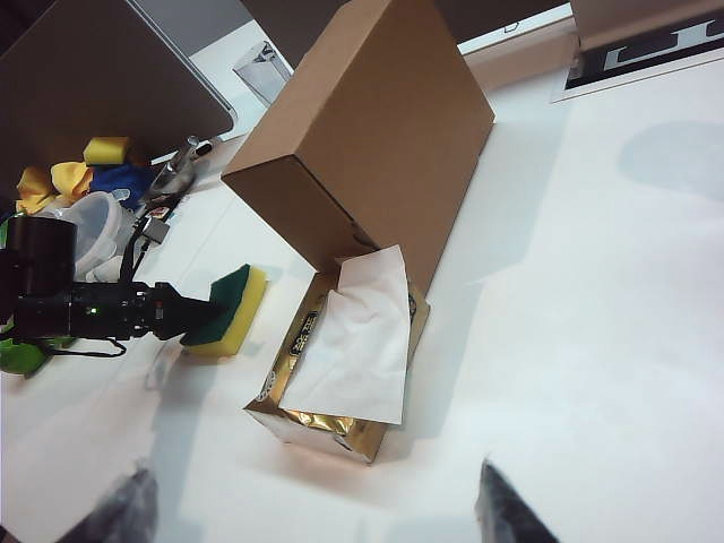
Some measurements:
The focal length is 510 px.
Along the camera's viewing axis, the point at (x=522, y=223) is 16.9 inches out.
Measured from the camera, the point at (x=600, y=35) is 21.0 inches away.
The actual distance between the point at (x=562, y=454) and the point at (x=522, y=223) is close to 7.8 inches.
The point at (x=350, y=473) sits 14.6 inches from the camera.
